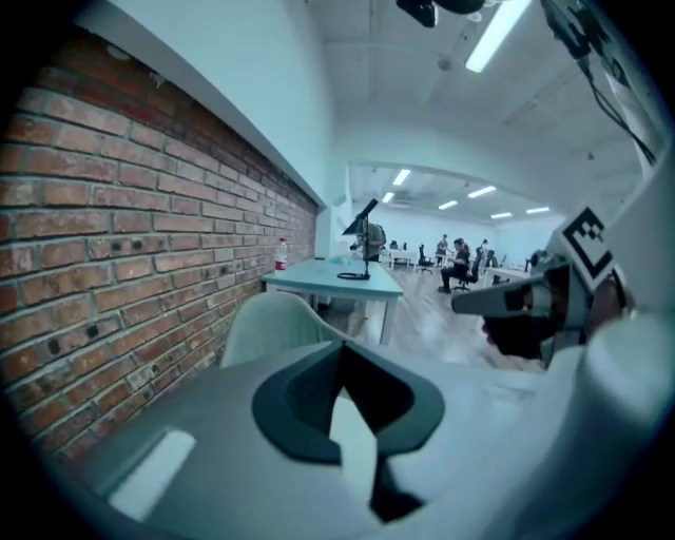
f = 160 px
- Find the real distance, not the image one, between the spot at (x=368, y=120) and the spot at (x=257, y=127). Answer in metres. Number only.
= 2.2
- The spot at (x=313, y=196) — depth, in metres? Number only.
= 1.5
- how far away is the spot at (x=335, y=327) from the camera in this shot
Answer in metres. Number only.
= 1.8
